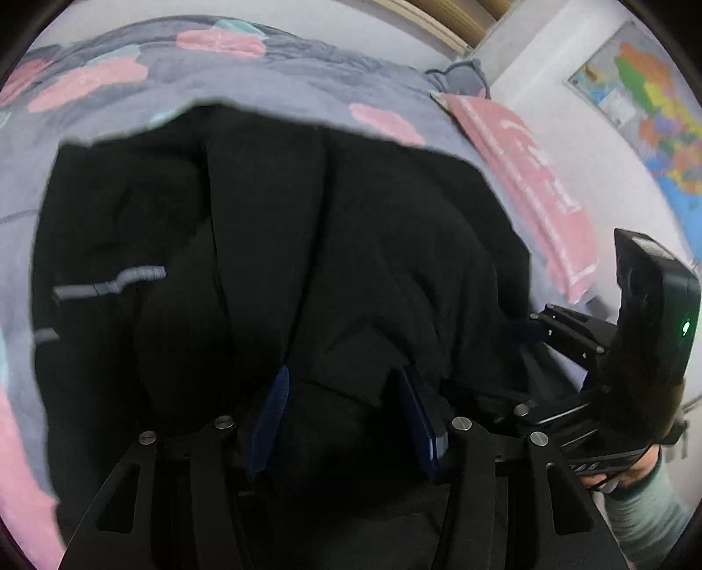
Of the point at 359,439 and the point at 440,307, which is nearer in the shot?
the point at 359,439

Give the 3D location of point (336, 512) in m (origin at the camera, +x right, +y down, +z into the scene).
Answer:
(-0.004, 0.088, 0.085)

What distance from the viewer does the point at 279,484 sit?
0.086 metres

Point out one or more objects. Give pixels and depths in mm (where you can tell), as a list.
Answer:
- black garment (307, 246): 121 mm
- bedspread (132, 101)

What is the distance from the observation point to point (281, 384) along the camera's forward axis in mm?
99

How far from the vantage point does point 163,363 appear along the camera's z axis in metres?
0.091

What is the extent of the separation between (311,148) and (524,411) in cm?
17.5

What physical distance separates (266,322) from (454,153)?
591 mm

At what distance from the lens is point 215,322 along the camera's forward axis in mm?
103

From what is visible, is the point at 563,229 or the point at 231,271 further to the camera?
the point at 563,229

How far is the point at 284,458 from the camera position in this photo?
0.302ft

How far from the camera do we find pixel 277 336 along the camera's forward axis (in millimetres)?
108

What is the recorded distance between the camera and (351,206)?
0.430 ft

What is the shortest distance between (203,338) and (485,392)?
0.133 meters

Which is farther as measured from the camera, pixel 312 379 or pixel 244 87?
pixel 244 87

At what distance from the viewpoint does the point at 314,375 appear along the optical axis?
0.356ft

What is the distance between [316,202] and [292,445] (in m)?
0.112

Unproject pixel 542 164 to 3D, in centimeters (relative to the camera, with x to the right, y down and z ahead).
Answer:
(55.2, -37.8, 53.5)
